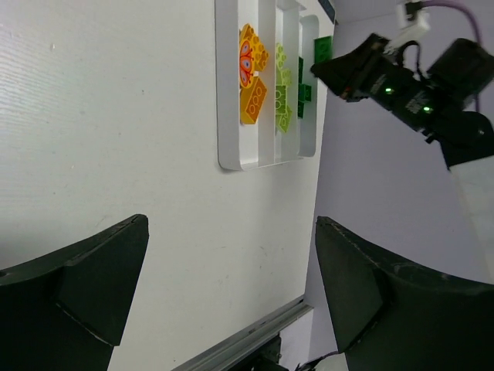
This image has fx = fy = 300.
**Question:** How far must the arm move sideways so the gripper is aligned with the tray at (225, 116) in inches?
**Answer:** left 0.7 in

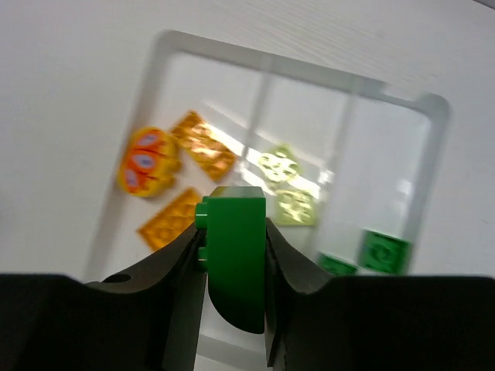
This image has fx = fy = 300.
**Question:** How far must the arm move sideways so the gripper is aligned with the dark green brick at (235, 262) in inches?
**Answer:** right 0.1 in

